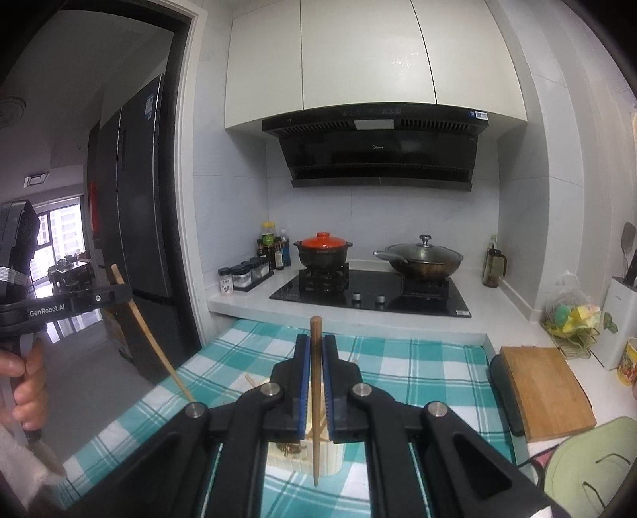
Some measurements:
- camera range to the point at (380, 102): 68.4 cm
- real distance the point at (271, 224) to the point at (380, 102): 83.5 cm
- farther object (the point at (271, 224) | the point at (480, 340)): the point at (271, 224)
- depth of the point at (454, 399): 45.4 cm
